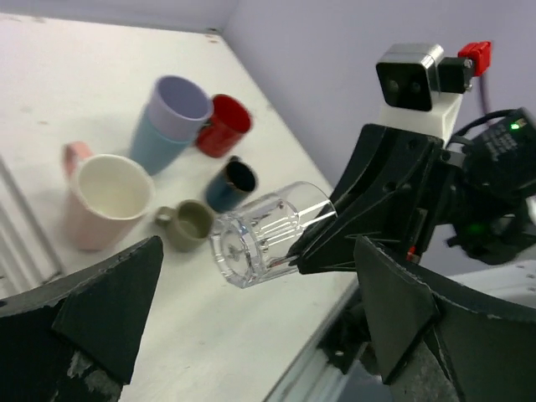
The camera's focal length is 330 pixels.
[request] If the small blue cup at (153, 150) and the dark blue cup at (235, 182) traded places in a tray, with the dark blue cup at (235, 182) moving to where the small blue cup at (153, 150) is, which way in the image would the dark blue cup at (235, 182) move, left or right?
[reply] left
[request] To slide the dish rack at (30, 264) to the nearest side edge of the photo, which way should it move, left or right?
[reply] left
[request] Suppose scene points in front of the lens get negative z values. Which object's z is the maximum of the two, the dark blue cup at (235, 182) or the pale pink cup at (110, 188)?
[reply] the pale pink cup
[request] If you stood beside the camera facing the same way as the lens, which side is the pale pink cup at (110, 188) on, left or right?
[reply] left
